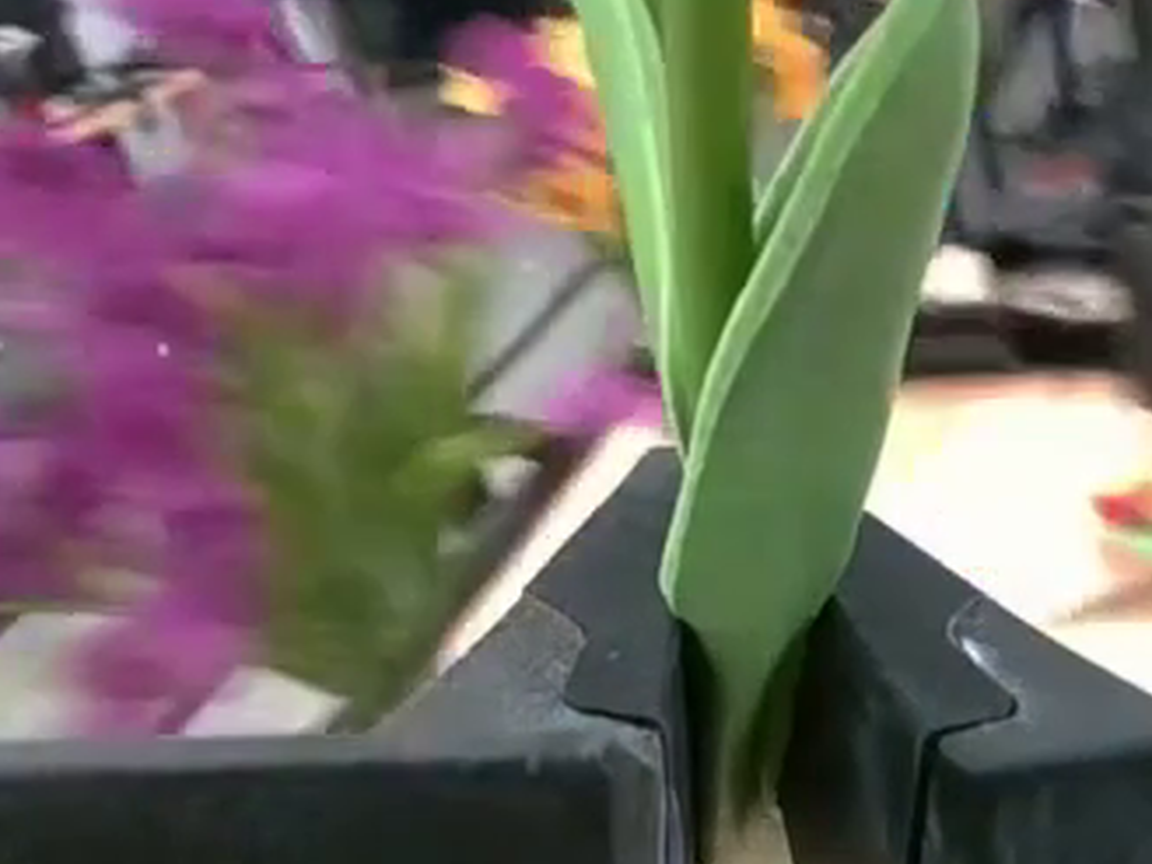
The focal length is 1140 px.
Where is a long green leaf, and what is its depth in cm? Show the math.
Location: (796, 400)
Edge pixels: (720, 353), (892, 402)
Apparent size = sqrt((892 - 720)**2 + (402 - 353)**2) = 179 px
Real size ~ 1.3 cm
Depth = focal length * real size / apparent size = 1140 * 1.3 / 179 = 8.3 cm
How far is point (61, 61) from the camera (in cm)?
365.5
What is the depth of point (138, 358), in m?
0.216
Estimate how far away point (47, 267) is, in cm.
20.8
